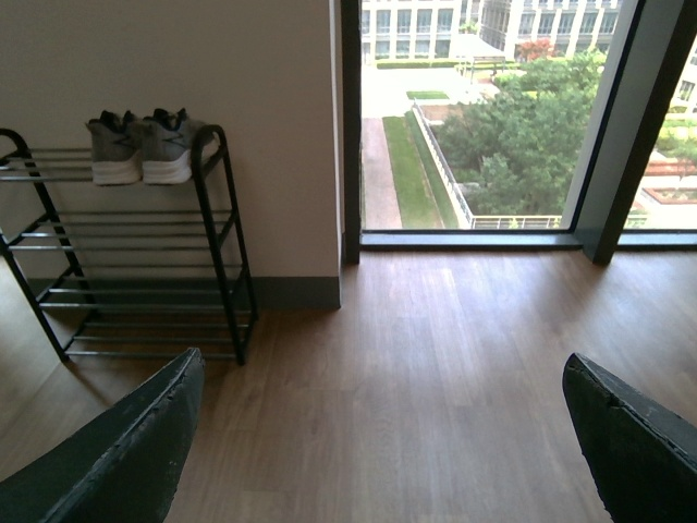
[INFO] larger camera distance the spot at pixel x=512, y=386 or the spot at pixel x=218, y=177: the spot at pixel x=512, y=386
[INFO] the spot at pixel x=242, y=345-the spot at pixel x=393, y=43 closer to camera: the spot at pixel x=242, y=345
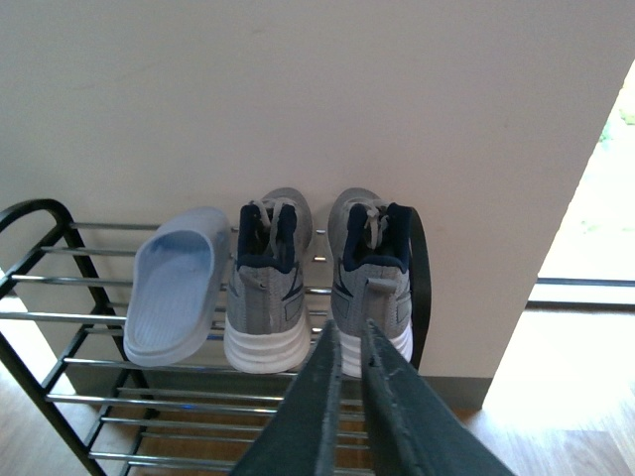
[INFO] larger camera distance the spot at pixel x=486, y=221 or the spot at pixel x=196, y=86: the spot at pixel x=486, y=221
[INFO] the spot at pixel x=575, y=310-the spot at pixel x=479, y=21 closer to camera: the spot at pixel x=479, y=21
